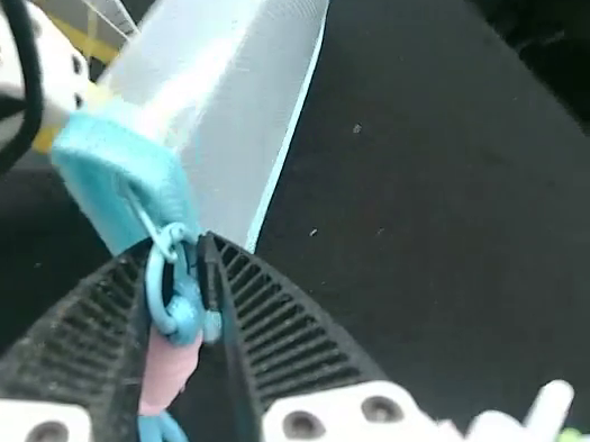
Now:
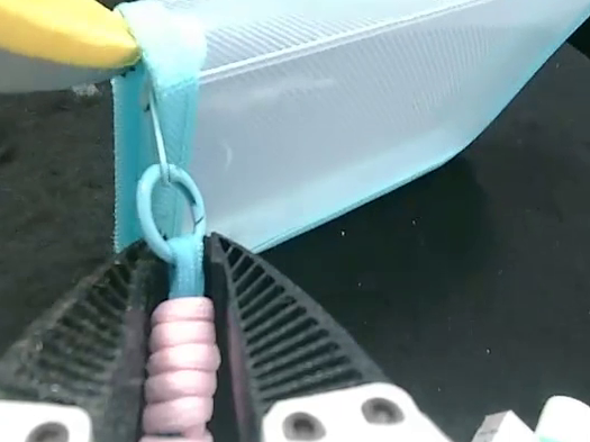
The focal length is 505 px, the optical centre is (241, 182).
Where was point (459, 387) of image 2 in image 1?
hidden
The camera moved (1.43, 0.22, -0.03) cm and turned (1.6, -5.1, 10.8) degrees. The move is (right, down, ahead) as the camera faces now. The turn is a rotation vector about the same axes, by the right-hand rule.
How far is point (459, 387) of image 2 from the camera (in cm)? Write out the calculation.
Same point in image 1: hidden, so can't triangulate
Estimated depth ≈ 21.1 cm
